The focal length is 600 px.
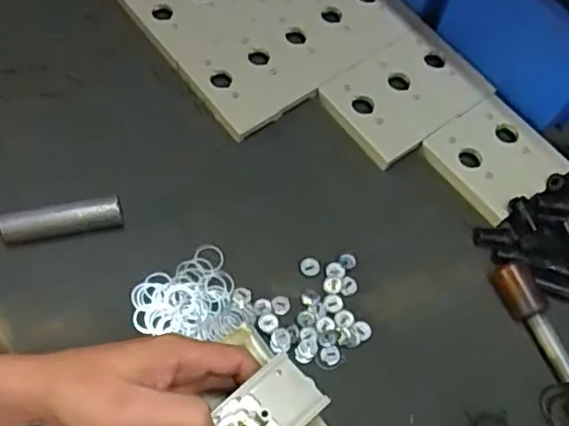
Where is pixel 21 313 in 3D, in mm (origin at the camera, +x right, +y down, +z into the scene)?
(-207, 79, 450)

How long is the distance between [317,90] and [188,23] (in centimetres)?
13.8

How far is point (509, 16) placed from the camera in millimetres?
535

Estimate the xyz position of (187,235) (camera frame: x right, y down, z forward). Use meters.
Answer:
(-0.083, 0.019, 0.508)

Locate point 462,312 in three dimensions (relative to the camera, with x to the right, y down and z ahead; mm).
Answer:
(137, 79, 486)

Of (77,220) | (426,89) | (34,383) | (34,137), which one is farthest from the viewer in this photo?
(426,89)

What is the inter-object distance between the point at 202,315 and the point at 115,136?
7.32 inches

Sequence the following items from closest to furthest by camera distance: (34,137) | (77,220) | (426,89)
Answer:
(77,220) → (34,137) → (426,89)

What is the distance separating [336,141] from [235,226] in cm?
11.7

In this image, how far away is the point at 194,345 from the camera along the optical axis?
0.36m

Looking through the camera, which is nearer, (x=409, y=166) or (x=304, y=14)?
(x=409, y=166)

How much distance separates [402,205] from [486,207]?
66 mm

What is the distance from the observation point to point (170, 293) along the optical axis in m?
0.46

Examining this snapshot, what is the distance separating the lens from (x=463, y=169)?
538 millimetres

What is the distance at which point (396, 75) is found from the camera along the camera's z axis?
57.2 centimetres

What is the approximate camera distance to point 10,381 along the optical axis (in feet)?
1.07

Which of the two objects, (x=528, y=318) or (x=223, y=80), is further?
(x=223, y=80)

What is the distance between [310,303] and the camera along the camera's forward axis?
46.7 cm

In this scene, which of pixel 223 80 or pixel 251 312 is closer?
pixel 251 312

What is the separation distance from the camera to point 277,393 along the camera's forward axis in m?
0.37

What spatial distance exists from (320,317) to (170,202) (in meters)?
0.17

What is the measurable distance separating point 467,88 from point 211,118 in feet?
0.76

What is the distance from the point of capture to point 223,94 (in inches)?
21.41
